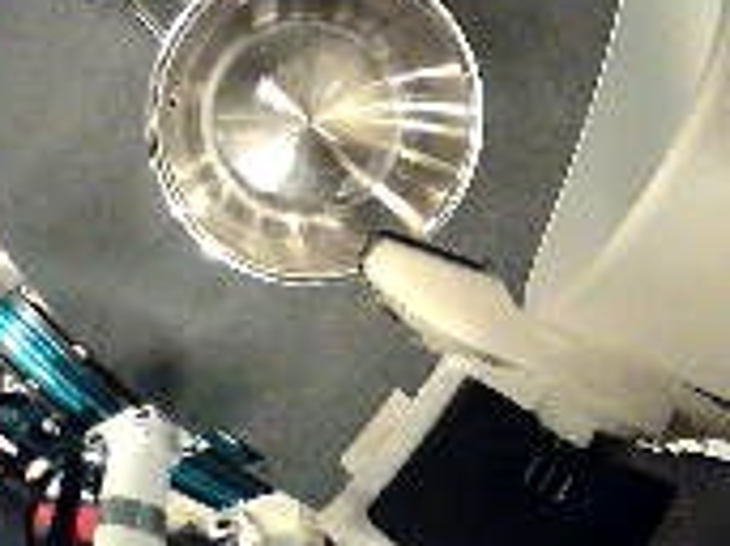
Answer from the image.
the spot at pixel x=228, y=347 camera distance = 282 mm
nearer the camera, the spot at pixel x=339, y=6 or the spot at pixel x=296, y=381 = the spot at pixel x=339, y=6
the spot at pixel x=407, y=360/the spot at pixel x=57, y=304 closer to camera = the spot at pixel x=57, y=304
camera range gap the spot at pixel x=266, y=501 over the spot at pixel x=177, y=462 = 1395 mm
